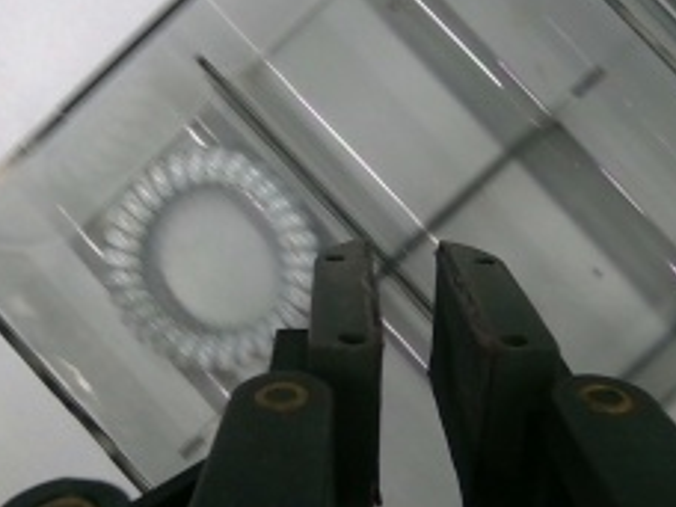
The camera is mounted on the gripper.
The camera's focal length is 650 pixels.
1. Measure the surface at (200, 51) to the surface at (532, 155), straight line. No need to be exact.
3 in.
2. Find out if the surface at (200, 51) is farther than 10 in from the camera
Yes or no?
No.
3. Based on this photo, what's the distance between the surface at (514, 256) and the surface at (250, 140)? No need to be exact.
3 in.
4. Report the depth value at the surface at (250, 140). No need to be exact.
6 in.
